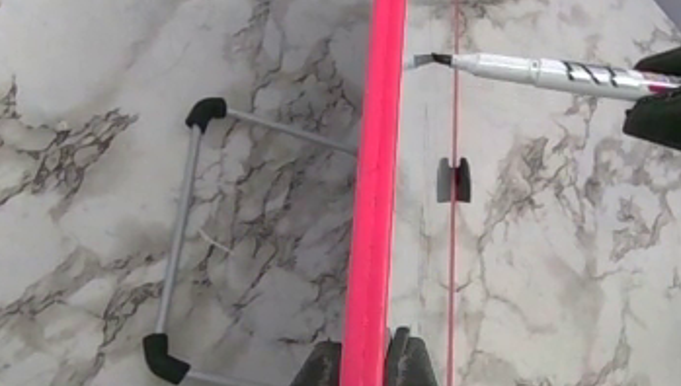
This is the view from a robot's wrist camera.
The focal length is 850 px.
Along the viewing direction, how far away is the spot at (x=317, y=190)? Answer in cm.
approximately 46.9 cm
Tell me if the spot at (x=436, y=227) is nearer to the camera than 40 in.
yes
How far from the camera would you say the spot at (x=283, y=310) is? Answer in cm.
approximately 42.1 cm
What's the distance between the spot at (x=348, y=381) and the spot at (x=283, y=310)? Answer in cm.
approximately 30.9 cm
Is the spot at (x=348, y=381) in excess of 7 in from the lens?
no
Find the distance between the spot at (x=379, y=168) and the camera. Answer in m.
approximately 0.135 m
